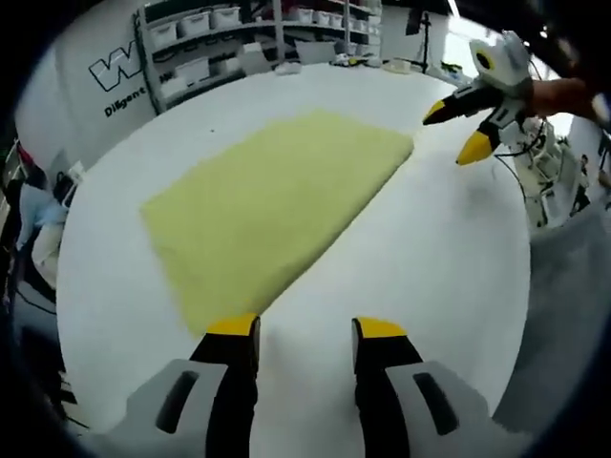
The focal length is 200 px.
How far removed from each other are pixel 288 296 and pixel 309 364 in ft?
0.181

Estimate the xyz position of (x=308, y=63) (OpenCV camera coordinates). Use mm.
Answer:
(-6, -1172, 1091)

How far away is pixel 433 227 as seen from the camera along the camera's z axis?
7.27 inches

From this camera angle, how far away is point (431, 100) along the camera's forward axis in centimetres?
51.4

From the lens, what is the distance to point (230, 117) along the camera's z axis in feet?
1.291

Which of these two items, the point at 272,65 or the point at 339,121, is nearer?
the point at 339,121

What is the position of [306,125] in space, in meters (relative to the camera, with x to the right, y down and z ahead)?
(-0.005, -0.181, 0.324)

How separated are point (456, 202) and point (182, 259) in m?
0.316

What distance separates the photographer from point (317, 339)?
129 mm

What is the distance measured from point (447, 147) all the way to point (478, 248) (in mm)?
229

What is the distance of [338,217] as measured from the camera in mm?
196

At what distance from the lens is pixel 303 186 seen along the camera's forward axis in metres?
0.222

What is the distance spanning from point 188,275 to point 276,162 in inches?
6.80

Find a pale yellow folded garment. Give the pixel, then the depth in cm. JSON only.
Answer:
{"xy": [272, 196], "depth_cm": 21.4}

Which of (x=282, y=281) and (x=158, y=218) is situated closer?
(x=282, y=281)

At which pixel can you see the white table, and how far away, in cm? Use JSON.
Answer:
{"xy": [430, 258], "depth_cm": 16.4}

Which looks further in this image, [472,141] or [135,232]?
[135,232]

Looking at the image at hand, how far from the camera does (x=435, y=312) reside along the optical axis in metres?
0.132

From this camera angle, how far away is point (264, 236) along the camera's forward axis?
7.18 inches
